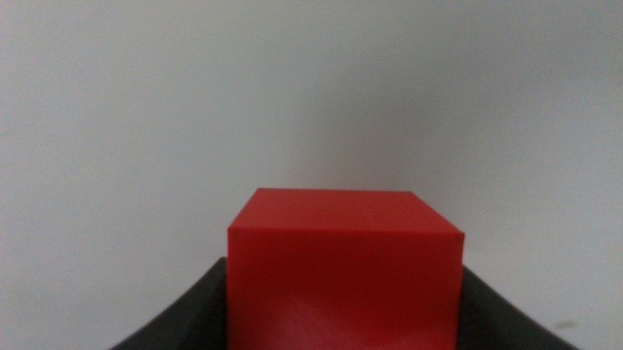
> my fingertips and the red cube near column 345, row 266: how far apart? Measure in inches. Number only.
0.9
